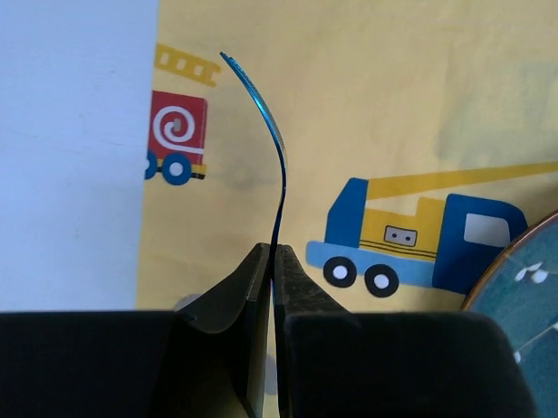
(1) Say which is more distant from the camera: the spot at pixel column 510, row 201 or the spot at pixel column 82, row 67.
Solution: the spot at pixel column 82, row 67
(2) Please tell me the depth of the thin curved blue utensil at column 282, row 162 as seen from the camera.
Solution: about 19.4 cm
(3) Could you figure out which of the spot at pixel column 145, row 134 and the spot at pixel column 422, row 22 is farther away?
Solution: the spot at pixel column 145, row 134
